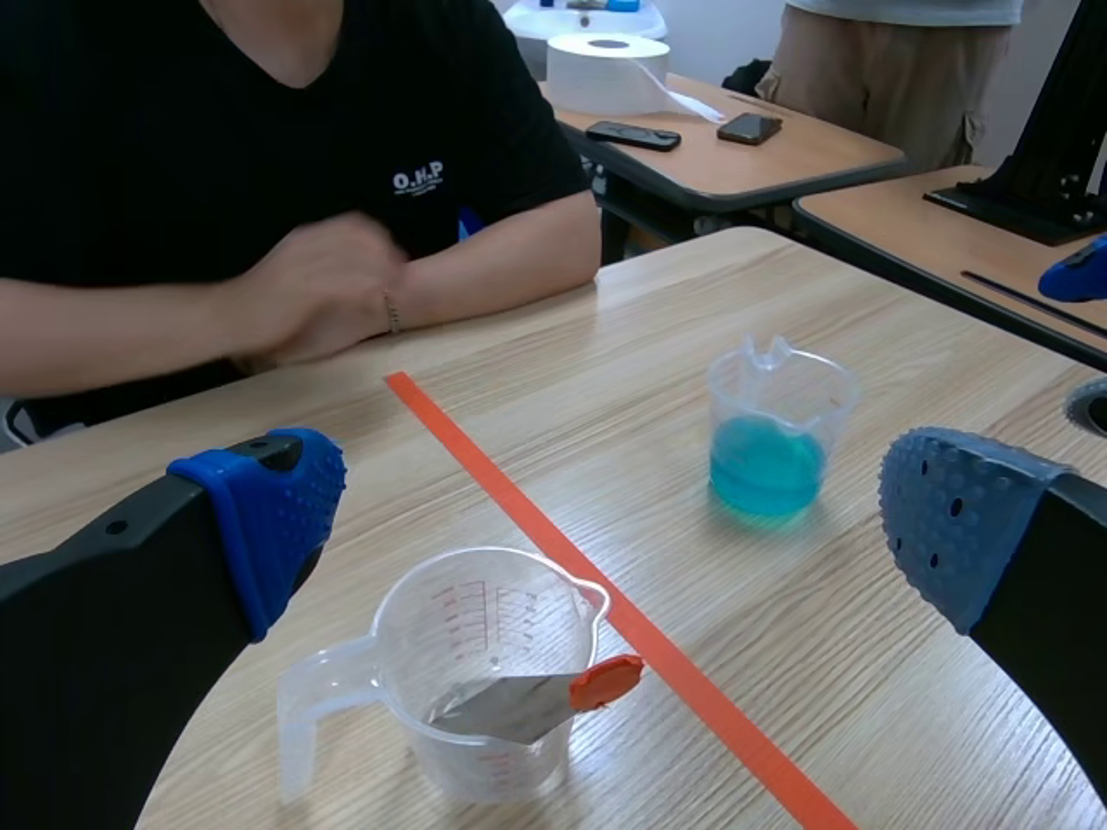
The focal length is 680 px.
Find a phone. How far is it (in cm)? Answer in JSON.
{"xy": [620, 134], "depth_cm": 113.4}
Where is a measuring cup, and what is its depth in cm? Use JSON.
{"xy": [782, 402], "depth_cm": 48.5}
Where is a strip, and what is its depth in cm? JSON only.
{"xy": [808, 804], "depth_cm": 31.4}
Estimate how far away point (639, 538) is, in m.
0.443
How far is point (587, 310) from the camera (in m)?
0.684
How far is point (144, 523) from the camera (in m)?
0.076
